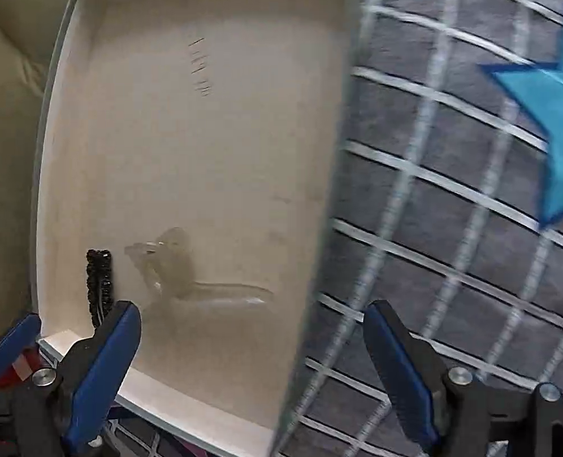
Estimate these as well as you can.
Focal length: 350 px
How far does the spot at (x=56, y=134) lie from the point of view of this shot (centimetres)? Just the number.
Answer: 21.4
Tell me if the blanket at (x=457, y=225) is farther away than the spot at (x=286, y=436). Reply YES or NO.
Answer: NO
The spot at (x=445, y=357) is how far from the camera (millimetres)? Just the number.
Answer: 164
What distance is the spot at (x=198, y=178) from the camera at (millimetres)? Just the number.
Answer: 194
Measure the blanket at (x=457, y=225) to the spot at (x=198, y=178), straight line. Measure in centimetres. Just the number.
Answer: 14.2
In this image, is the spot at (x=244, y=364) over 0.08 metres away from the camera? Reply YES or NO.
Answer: YES
